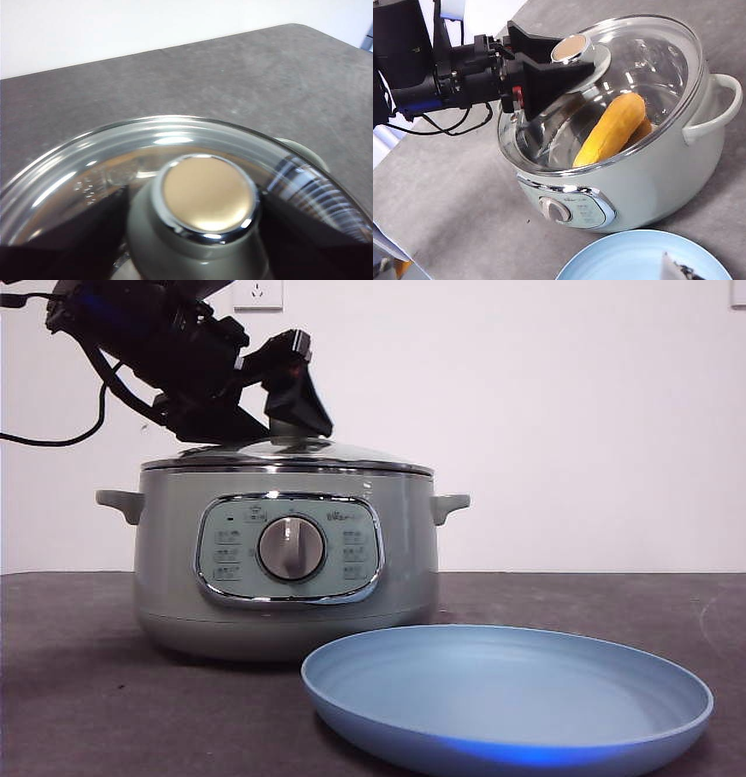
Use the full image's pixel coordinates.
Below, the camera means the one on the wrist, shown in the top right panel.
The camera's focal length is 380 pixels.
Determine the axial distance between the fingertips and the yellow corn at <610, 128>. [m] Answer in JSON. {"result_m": 0.342}
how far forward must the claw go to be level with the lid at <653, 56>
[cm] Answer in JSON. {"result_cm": 37.3}
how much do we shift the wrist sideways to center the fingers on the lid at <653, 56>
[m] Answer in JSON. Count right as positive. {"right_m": 0.146}
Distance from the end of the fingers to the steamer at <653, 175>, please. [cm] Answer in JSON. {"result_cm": 27.6}
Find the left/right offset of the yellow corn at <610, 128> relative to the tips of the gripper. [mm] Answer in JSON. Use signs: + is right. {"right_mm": 95}
